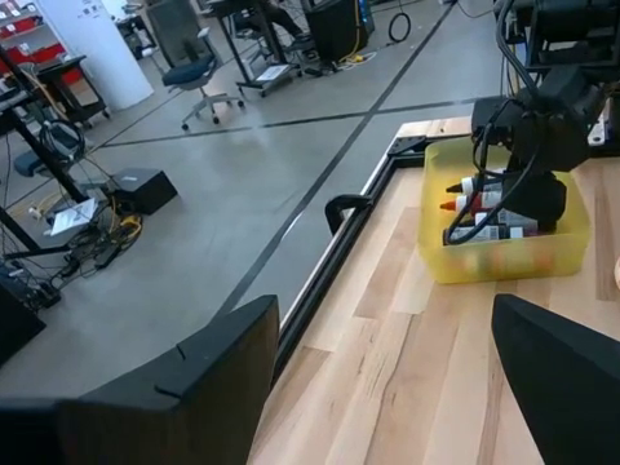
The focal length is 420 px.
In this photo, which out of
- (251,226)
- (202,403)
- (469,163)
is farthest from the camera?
(251,226)

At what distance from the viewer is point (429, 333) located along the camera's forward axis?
0.456 m

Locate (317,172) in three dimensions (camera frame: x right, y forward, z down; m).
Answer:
(0.055, 2.835, -0.404)

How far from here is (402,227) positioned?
62.1 centimetres

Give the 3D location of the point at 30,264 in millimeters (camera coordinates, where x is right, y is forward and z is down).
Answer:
(-1992, 3174, 228)

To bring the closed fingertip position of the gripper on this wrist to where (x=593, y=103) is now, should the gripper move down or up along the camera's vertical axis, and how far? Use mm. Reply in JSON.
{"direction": "up", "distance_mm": 129}

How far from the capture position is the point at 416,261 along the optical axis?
55.4 centimetres

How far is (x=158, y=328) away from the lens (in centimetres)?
214.8

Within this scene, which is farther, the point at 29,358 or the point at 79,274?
the point at 79,274

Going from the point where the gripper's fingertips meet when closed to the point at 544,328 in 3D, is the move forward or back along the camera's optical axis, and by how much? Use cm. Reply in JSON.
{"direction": "back", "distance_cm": 2.8}

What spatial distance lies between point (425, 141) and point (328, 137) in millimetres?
2509

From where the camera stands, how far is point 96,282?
275.0 centimetres

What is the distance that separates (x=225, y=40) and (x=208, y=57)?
1224 millimetres

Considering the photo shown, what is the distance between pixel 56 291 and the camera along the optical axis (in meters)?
2.765

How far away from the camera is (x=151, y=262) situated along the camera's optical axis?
2.685 metres

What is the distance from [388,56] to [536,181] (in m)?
4.288

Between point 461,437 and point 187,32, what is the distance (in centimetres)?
456.9

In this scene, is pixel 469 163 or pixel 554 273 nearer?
pixel 554 273

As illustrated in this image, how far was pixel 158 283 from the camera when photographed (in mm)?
2472

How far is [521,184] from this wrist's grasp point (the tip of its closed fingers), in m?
0.345

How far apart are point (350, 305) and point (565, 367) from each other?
0.469m

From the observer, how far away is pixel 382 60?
420.5 centimetres

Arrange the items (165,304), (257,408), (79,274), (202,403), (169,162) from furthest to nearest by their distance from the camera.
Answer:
1. (169,162)
2. (79,274)
3. (165,304)
4. (257,408)
5. (202,403)

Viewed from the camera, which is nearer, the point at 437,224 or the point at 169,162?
the point at 437,224

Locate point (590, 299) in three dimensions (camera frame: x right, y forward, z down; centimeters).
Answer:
(29.5, 41.0, 7.0)

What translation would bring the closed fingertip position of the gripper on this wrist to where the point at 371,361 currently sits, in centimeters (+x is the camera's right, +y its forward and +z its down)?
(4.8, 34.8, 12.2)

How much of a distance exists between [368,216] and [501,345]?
1.896 ft
